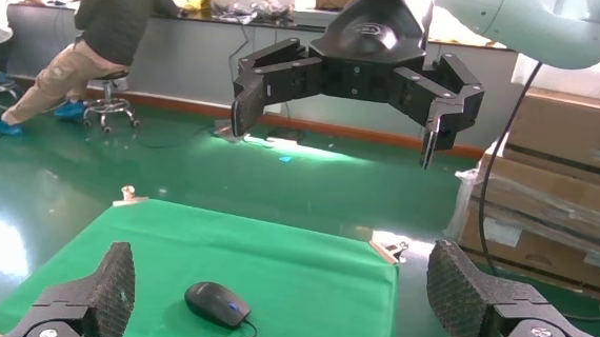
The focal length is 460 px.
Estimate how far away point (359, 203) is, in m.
2.56
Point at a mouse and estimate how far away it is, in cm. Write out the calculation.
Location: (217, 303)
Edges: (187, 289), (248, 319)
Apparent size = sqrt((248 - 187)**2 + (319 - 289)**2) = 68 px
True size ~ 10.3 cm
Depth = focal length * true size / apparent size = 460 * 10.3 / 68 = 69.7 cm
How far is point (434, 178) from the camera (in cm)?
286.1
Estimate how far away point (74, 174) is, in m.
2.76
